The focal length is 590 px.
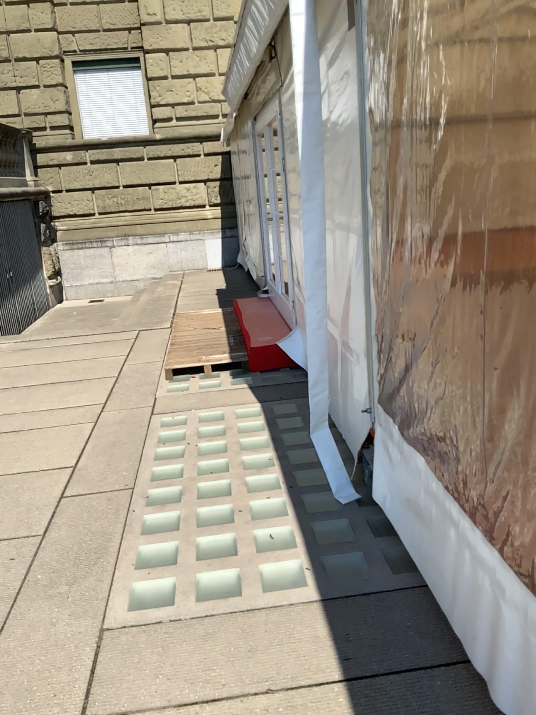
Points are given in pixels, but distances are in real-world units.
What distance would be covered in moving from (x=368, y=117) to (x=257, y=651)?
2.18 meters

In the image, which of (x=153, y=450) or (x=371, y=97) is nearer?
(x=371, y=97)

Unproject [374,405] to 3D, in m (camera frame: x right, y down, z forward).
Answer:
(0.53, 0.27, 2.89)

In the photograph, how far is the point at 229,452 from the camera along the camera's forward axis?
3.64m

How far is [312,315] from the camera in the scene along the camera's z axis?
2.95 meters

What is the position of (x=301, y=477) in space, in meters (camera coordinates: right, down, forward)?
(0.19, 0.70, 3.21)

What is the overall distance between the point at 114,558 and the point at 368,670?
1.25 metres

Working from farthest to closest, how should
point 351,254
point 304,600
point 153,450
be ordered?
1. point 153,450
2. point 351,254
3. point 304,600

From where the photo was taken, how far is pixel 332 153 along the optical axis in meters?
3.05

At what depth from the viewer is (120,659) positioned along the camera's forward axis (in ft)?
6.78

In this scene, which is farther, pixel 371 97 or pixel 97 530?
pixel 97 530

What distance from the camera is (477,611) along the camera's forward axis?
1.70 metres

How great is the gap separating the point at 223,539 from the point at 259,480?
562 millimetres

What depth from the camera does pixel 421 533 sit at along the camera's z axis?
86.3 inches

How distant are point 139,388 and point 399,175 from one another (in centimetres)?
314

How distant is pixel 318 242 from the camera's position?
114 inches

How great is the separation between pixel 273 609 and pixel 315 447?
39.4 inches

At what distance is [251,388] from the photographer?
4793 millimetres

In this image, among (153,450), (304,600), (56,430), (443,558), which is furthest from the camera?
(56,430)

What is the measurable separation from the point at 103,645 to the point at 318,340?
164 cm

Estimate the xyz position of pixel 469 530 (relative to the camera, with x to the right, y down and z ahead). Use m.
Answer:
(0.61, 0.54, 1.77)

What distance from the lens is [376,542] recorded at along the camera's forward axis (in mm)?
2621

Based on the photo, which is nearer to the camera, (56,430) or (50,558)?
(50,558)
